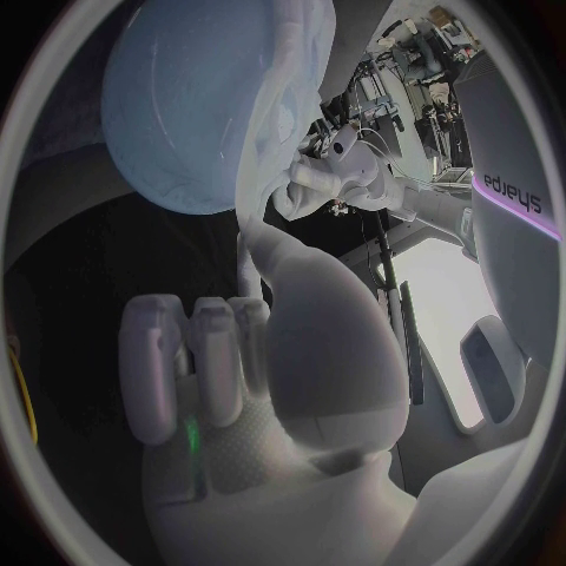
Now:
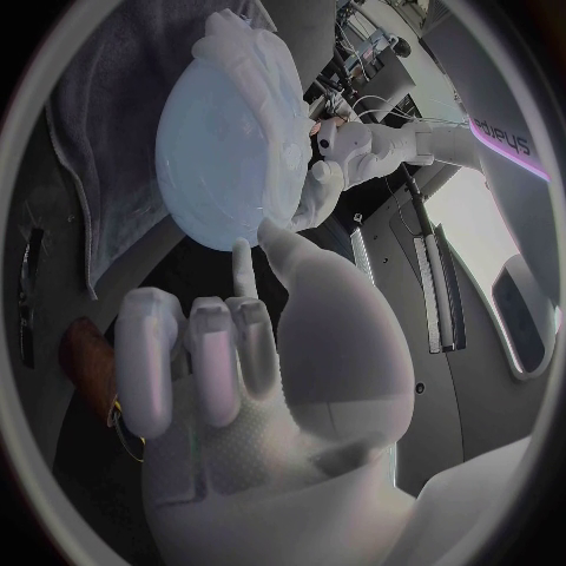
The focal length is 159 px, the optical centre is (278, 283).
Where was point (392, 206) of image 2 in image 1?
[360, 254]
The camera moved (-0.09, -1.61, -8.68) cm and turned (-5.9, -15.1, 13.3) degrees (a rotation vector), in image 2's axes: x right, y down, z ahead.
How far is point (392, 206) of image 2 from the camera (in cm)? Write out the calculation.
In image 1: (360, 254)
Lens distortion: too large to triangulate
Depth ≈ 213.7 cm
